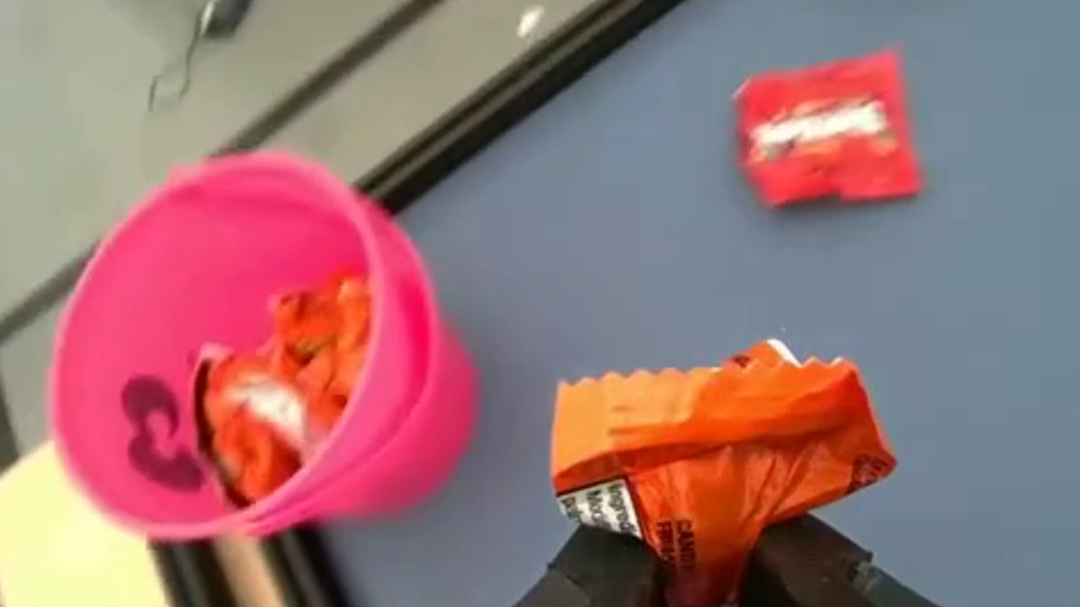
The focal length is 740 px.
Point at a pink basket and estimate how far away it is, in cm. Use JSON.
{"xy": [250, 227], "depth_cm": 32.0}
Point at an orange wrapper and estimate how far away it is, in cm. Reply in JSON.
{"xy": [702, 452], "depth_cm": 8.6}
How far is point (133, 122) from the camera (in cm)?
177.4
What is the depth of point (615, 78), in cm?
39.1
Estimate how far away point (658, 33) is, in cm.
39.2
